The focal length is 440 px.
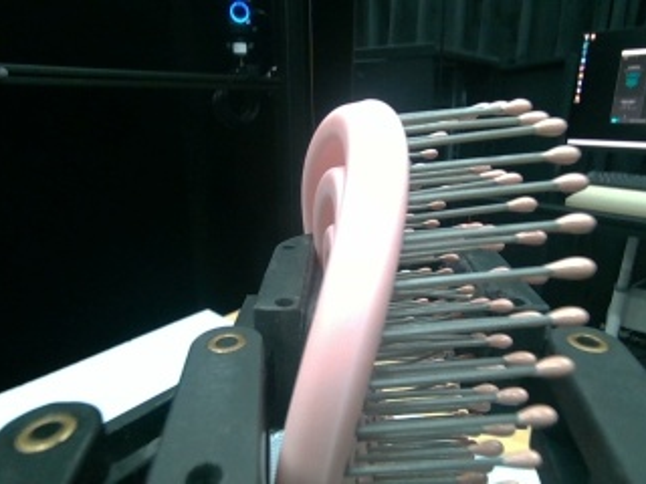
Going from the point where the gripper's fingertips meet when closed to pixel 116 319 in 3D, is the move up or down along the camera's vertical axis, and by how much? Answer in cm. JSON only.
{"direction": "down", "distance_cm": 21.7}

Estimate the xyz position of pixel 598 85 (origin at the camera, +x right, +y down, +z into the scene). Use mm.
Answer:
(866, -492, 1331)

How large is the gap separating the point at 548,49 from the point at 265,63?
3.853ft

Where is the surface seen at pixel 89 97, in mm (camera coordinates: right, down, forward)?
(-568, -353, 1091)

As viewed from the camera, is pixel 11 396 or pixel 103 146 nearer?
pixel 11 396

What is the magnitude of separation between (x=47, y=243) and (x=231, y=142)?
59.6cm

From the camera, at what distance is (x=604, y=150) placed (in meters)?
1.37

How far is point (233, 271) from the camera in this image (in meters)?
1.55

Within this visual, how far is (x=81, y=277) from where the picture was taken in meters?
1.18

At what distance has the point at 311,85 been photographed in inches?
56.73

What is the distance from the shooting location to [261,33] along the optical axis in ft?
4.48

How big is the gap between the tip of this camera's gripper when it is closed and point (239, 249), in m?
1.46

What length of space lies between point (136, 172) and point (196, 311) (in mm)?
505

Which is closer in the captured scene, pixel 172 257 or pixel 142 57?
pixel 142 57

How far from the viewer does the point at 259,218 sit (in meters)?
1.57

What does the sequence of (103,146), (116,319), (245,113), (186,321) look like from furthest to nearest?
(245,113) > (116,319) > (103,146) > (186,321)

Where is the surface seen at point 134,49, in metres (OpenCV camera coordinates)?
(-0.482, -0.494, 1.141)

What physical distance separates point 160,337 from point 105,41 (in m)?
0.85

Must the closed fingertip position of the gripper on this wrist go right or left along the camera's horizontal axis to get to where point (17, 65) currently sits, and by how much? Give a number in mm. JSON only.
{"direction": "left", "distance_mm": 650}

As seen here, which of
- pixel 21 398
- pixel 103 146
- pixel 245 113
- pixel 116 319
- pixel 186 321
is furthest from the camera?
pixel 245 113

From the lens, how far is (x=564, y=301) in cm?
158.7

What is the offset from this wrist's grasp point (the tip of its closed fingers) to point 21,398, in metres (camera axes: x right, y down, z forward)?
(-0.343, 0.164, 0.379)

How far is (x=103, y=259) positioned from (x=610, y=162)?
1.61 metres

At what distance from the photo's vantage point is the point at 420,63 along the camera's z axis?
4.742 feet

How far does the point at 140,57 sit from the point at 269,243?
0.73m

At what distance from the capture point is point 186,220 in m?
1.38

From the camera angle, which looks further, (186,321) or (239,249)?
(239,249)
